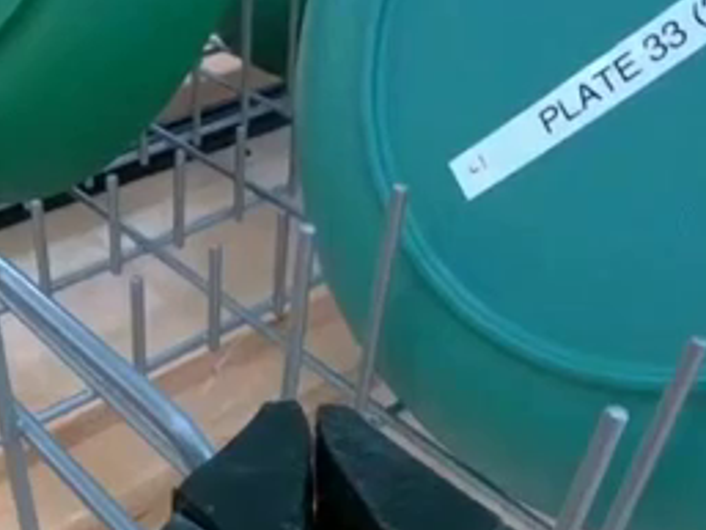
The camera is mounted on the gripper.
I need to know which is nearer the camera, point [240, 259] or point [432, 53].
point [432, 53]
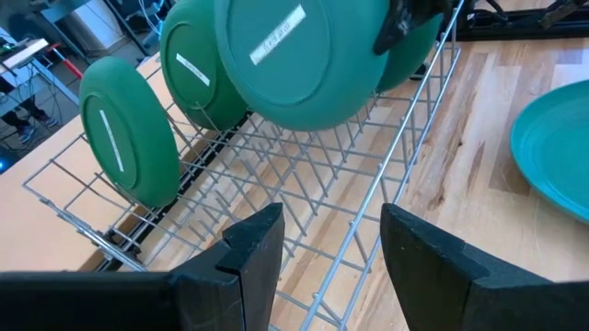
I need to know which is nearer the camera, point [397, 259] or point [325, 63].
point [397, 259]
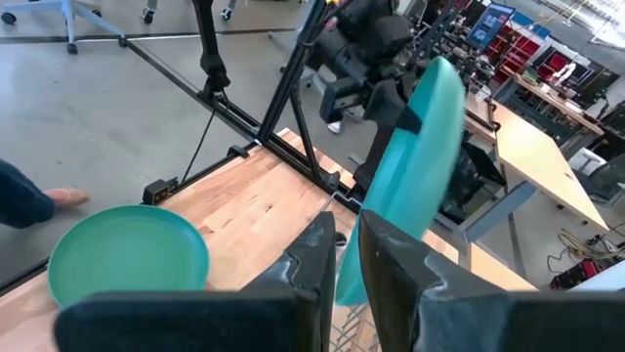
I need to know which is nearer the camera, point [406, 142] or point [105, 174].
point [406, 142]
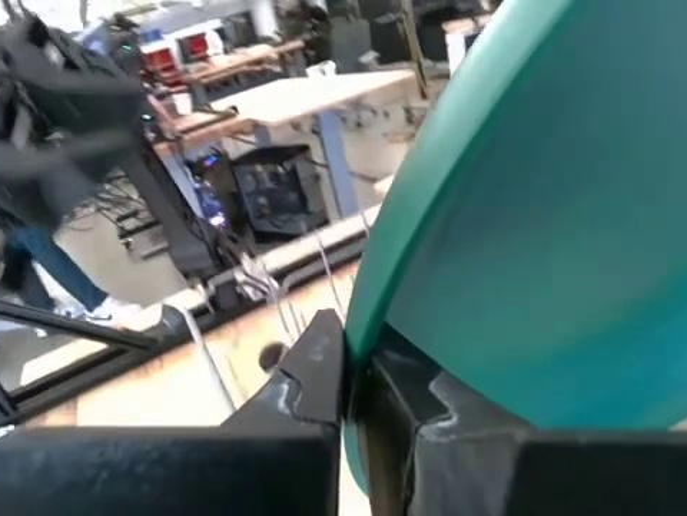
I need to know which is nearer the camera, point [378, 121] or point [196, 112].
point [196, 112]
